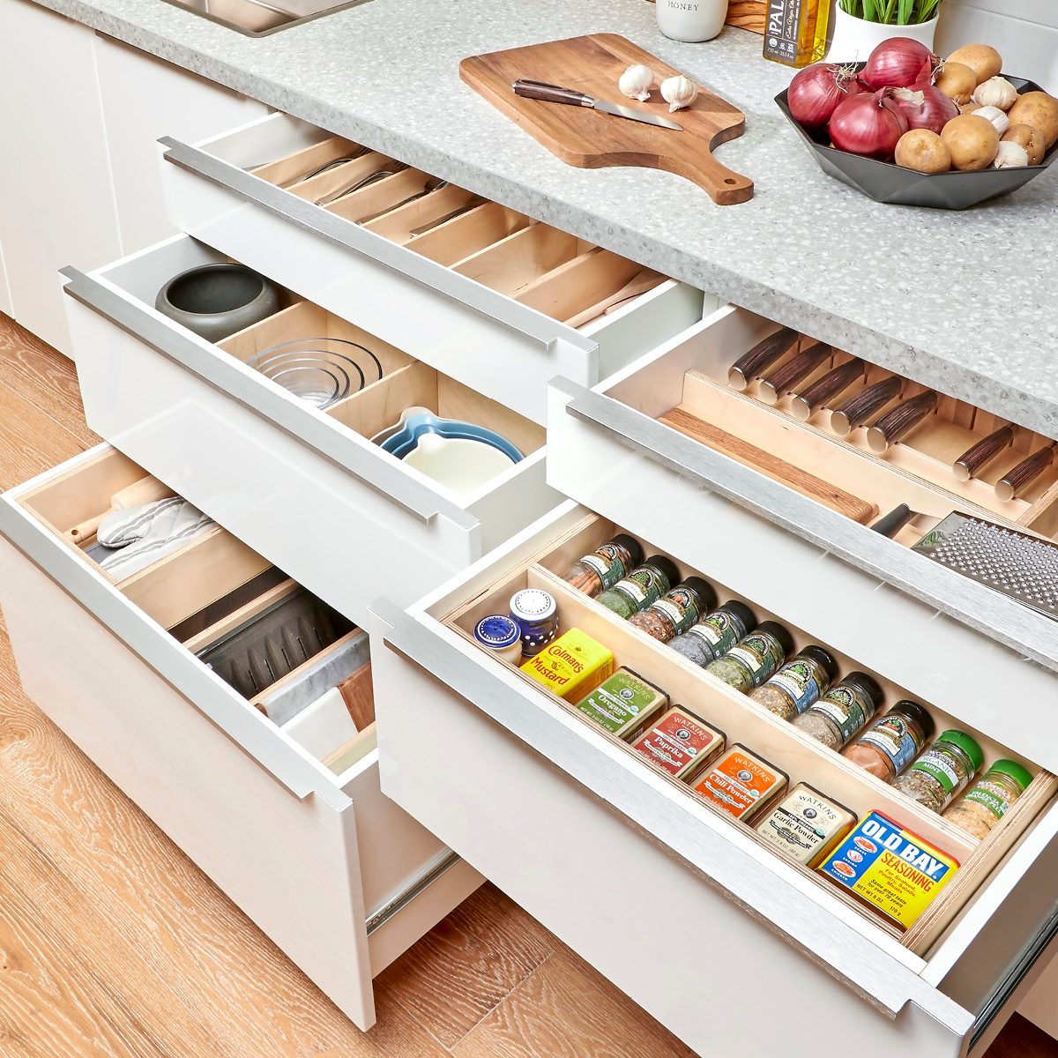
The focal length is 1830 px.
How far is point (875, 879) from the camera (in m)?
1.36
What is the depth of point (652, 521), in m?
1.57
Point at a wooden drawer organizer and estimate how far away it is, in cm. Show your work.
Position in the image: (465, 234)
Edge pixels: (263, 165), (630, 298)
Size in the image = sqrt((630 - 263)^2 + (298 - 165)^2) = 390 px
Actual size: about 41.1 cm
Distance = focal length * actual size / size in the image = 1830 * 41.1 / 390 = 192.9 cm
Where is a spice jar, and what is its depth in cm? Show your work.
Position in the image: (676, 609)
Edge pixels: (641, 630), (712, 587)
Size in the image = sqrt((712 - 641)^2 + (630 - 587)^2) = 83 px
Actual size: about 7.2 cm
Distance = focal length * actual size / size in the image = 1830 * 7.2 / 83 = 158.7 cm
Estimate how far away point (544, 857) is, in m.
1.48
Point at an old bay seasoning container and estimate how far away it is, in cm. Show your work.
Position in the image: (890, 868)
Edge pixels: (835, 848), (941, 889)
Size in the image = sqrt((941 - 835)^2 + (889 - 848)^2) = 114 px
Actual size: about 8.4 cm
Distance = focal length * actual size / size in the image = 1830 * 8.4 / 114 = 134.8 cm
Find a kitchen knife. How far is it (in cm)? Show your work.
Position in the image: (587, 100)
Edge pixels: (513, 84), (682, 126)
Size in the image = sqrt((682 - 513)^2 + (126 - 84)^2) = 174 px
Actual size: about 17.6 cm
Distance = focal length * actual size / size in the image = 1830 * 17.6 / 174 = 185.1 cm
